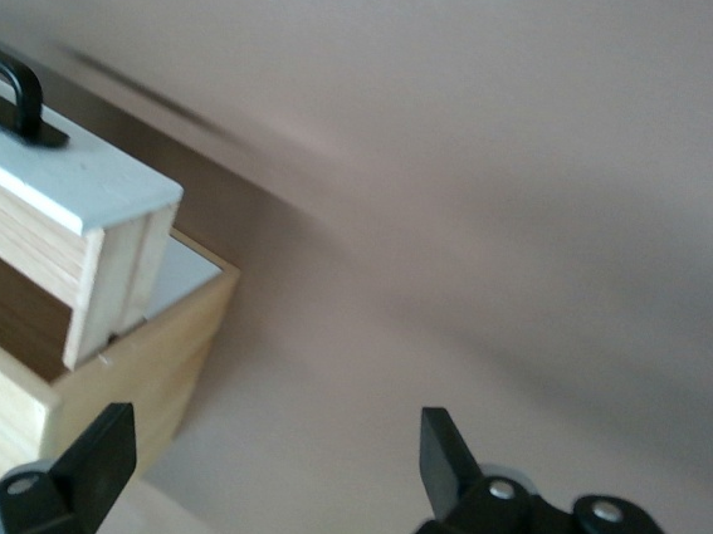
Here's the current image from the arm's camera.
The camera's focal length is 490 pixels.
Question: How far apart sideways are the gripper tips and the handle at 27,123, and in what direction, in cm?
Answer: Left: 14 cm.

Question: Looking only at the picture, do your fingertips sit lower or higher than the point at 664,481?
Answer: Higher.

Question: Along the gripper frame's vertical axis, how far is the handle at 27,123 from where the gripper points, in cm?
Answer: Up: 11 cm.

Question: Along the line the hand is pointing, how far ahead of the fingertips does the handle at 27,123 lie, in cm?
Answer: 11 cm.

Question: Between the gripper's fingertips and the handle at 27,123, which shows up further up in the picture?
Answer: The handle at 27,123.

